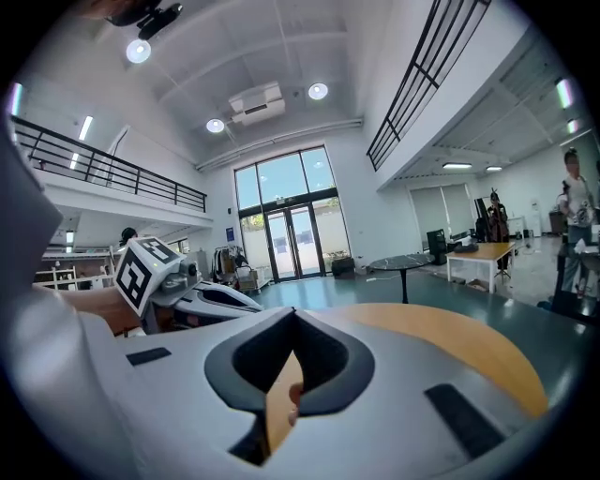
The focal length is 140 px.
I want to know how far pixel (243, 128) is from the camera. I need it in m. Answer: Around 3.917 metres
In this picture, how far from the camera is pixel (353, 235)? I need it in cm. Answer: Around 386.5 centimetres
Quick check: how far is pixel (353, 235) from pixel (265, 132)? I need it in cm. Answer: Around 438.8 centimetres
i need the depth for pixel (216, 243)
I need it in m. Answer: Around 4.469 metres
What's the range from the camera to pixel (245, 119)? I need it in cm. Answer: Around 320.6 centimetres
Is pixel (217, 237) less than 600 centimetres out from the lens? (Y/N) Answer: Y
